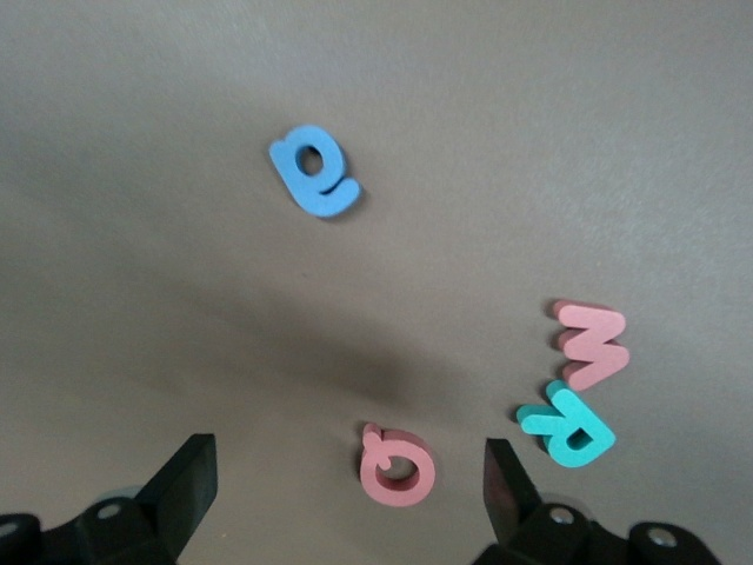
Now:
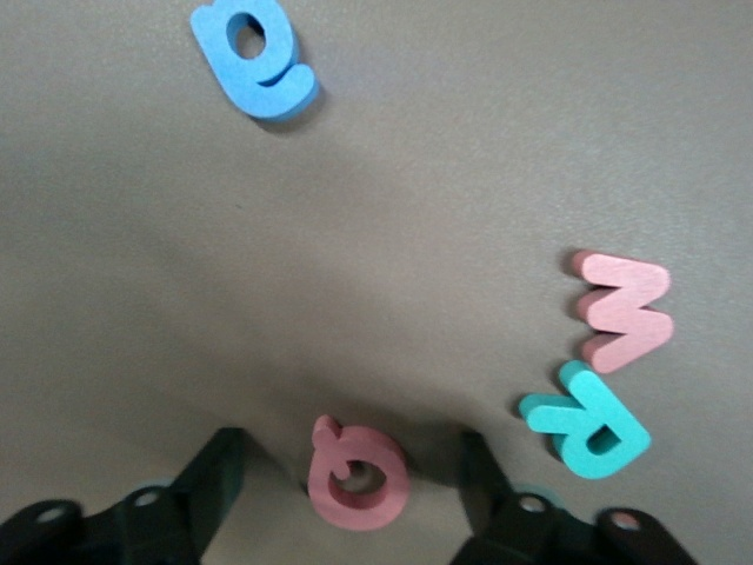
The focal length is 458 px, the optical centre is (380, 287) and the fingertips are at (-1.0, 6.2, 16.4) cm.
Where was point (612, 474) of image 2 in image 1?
[587, 464]
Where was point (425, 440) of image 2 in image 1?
[446, 438]
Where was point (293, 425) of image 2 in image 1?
[347, 429]
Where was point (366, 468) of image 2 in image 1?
[403, 461]
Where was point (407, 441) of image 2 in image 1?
[433, 440]
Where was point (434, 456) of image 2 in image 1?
[453, 451]
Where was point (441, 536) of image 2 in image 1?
[460, 510]
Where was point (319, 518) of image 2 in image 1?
[368, 497]
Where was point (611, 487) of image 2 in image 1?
[586, 474]
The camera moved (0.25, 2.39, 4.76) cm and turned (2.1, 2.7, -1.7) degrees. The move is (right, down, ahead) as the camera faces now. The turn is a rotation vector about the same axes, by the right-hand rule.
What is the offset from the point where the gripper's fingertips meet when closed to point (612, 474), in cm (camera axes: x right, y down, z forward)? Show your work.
Same point in image 1: (587, 464)
Lens distortion: small
Corrected for the turn = (587, 464) rotated by (-2.1, -2.7, 1.7) degrees = (559, 486)
Parallax in x = 559 - 612 = -53 px
Pixels from centre = 559 - 380 = 179 px
Depth = (focal length * move right - pixels from centre * move ahead) / parallax = (458 * 0.25 - 179 * 4.76) / (-53) = (114.5 - 852.04) / (-53) = -737.54 / (-53) = 13.9 cm
Right of the camera = (x - centre x) * depth / focal length = (612 - 380) * 13.9 / 458 = 7.0 cm
Down from the camera = (y - centre y) * depth / focal length = (474 - 287) * 13.9 / 458 = 5.7 cm
Offset = (right, down, depth) - fingertips = (7.0, 5.7, 13.9) - (-1.0, 6.2, 16.4) = (8.0, -0.5, -2.5) cm
Between the fingers? no
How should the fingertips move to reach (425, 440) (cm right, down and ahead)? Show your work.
Same point in image 1: (446, 438)
Lens distortion: small
Corrected for the turn = (446, 438) rotated by (-2.1, -2.7, 1.7) degrees = (420, 458)
Parallax in y = 458 - 440 = 18 px
Pixels from centre = 458 - 287 = 171 px
Depth = (focal length * move down - pixels from centre * move ahead) / parallax = (458 * 2.39 - 171 * 4.76) / 18 = (1094.62 - 813.96) / 18 = 280.66 / 18 = 15.6 cm
Right of the camera = (x - centre x) * depth / focal length = (425 - 380) * 15.6 / 458 = 1.5 cm
Down from the camera = (y - centre y) * depth / focal length = (440 - 287) * 15.6 / 458 = 5.2 cm
Offset = (right, down, depth) - fingertips = (1.5, 5.2, 15.6) - (-1.0, 6.2, 16.4) = (2.5, -1.0, -0.8) cm
Between the fingers? maybe
